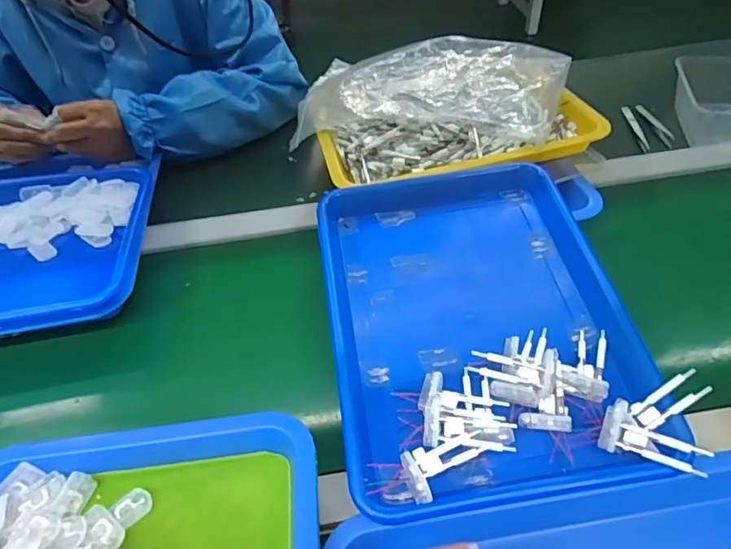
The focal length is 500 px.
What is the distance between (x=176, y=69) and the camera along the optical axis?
0.76 m

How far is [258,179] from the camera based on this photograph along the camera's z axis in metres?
0.72

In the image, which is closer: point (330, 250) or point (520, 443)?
point (520, 443)

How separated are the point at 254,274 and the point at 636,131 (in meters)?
0.55

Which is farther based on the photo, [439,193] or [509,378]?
[439,193]

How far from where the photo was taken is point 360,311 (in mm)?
472

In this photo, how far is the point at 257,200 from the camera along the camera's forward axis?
2.354 ft

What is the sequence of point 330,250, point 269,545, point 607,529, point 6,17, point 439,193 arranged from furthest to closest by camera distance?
point 6,17
point 439,193
point 330,250
point 607,529
point 269,545

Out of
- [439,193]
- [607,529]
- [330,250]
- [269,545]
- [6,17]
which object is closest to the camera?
[269,545]

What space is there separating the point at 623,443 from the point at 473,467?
4.26 inches

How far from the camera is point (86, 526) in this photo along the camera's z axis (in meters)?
0.35

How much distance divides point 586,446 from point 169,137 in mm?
623

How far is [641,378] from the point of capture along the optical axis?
15.81 inches

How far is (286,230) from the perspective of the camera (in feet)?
1.83

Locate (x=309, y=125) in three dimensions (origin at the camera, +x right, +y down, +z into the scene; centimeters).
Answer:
(-7.2, -19.2, 65.2)

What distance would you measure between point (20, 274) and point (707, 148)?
0.90m

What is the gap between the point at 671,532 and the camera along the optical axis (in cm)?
36.8

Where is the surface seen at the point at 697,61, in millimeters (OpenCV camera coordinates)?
(494, -317, 751)

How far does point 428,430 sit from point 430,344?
0.302 ft

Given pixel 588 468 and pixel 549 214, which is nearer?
pixel 588 468

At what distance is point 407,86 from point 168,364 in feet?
1.49

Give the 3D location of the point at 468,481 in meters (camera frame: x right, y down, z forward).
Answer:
(0.076, 0.153, 0.372)

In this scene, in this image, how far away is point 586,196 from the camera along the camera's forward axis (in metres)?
0.56
